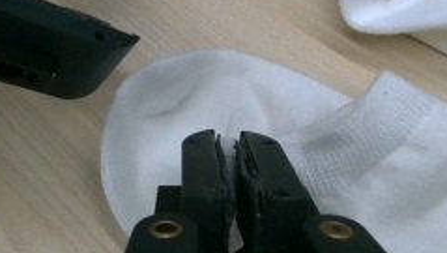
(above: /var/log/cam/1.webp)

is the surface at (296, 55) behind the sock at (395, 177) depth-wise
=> yep
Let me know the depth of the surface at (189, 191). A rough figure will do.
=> 74 millimetres
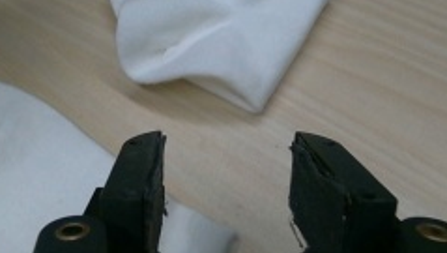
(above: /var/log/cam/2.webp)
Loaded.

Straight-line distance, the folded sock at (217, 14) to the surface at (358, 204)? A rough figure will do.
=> 134 millimetres
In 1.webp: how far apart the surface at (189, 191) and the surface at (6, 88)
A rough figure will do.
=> 100 millimetres
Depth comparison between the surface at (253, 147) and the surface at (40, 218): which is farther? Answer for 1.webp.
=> the surface at (40, 218)
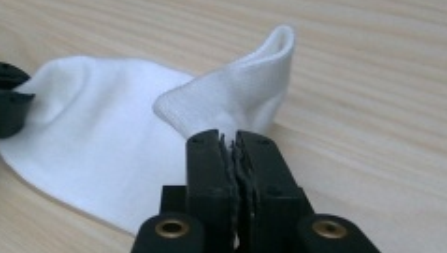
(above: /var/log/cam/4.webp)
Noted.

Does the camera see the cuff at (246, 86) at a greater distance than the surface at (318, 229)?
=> yep
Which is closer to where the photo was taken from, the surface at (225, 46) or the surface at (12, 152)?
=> the surface at (12, 152)
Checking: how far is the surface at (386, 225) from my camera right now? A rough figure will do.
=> 157 millimetres
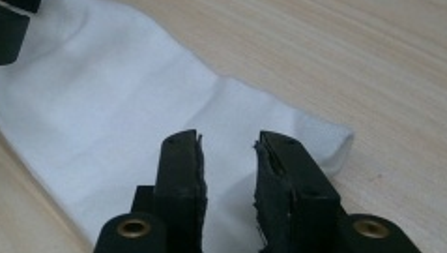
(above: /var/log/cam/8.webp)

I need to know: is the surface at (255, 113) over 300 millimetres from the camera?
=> nope
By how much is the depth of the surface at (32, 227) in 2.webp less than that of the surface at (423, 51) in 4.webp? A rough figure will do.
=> 55 millimetres
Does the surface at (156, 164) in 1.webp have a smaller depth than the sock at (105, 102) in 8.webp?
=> yep
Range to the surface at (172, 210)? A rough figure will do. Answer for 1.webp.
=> 80 millimetres
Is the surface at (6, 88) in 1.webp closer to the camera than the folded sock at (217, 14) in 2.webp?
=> yep
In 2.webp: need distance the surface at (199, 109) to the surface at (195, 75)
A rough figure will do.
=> 17 millimetres
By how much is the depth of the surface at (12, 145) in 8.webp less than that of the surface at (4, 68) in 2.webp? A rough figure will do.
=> 29 millimetres
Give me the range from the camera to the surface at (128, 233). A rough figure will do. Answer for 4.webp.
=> 159 millimetres
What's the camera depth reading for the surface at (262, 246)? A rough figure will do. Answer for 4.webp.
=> 75 millimetres
